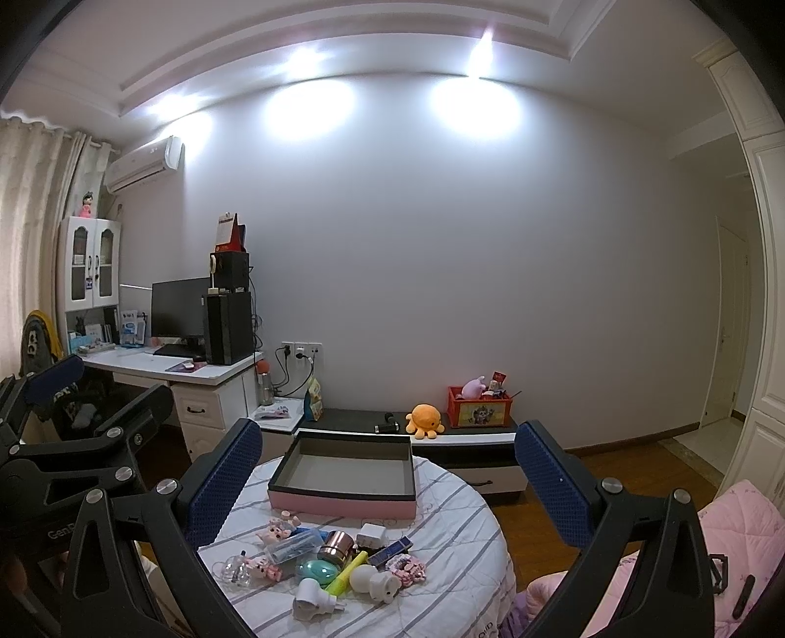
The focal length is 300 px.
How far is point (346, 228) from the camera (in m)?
1.58
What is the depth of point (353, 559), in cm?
37.7
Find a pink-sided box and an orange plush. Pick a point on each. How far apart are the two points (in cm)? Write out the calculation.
Pink-sided box: at (344, 475), depth ≈ 61.7 cm
Orange plush: at (423, 419), depth ≈ 141.9 cm
Difference across the image ≈ 28.9 cm
Depth difference = 141.9 - 61.7 = 80.2 cm
Total distance = sqrt(difference across the image^2 + depth difference^2) = sqrt(28.9^2 + 80.2^2) = 85.2 cm
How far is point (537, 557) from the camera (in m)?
0.95
